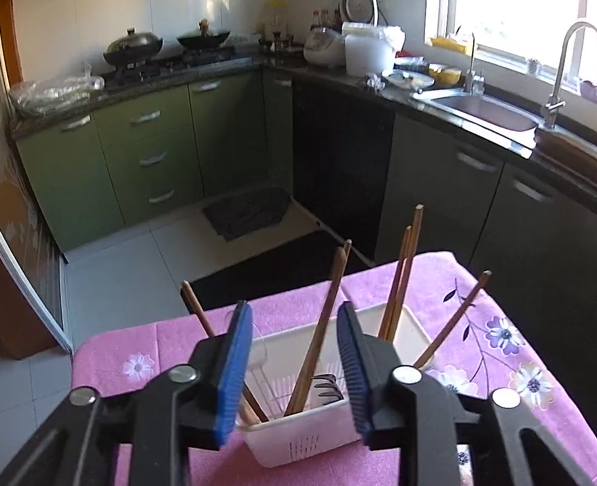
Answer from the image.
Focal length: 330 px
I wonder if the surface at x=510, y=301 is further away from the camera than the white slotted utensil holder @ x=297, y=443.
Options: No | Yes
Yes
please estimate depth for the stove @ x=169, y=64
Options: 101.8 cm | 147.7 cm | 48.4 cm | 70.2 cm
147.7 cm
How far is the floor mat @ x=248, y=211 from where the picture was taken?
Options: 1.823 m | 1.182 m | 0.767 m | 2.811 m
1.823 m
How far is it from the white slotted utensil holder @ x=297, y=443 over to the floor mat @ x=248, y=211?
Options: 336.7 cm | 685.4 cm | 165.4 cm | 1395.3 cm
165.4 cm
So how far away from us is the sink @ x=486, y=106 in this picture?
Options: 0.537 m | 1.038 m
1.038 m
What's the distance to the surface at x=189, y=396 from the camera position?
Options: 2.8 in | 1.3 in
2.8 in
